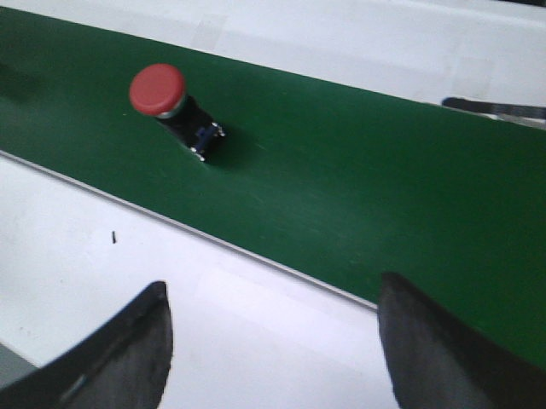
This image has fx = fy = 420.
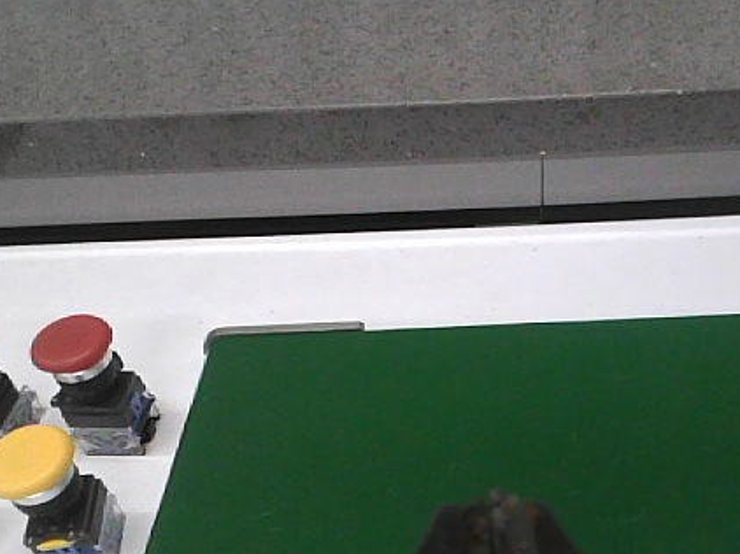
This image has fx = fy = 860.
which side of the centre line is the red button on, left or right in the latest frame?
left

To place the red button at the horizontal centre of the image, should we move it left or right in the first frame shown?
right

